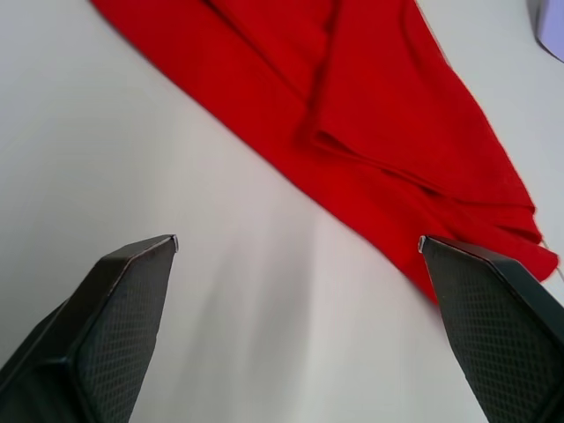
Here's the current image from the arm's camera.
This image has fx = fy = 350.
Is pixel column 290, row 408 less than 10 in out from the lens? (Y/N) Y.
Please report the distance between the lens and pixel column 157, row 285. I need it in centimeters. Around 9 cm.
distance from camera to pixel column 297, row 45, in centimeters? 20 cm.
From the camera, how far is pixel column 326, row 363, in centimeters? About 14 cm.
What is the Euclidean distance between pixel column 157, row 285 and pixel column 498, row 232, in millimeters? Roughly 203 mm in a straight line.
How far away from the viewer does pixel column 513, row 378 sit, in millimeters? About 62 mm from the camera.
